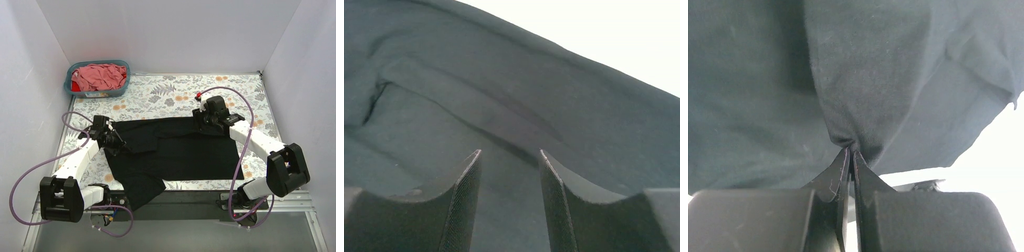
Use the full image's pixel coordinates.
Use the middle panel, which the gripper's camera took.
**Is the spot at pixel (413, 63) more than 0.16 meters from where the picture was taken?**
yes

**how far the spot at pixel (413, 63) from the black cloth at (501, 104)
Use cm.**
About 12.4 centimeters apart.

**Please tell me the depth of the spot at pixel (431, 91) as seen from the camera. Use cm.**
25.8 centimeters.

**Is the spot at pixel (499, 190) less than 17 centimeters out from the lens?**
no

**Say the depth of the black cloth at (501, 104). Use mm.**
Close to 247 millimeters.

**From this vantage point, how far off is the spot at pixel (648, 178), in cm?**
23.1 centimeters, roughly.

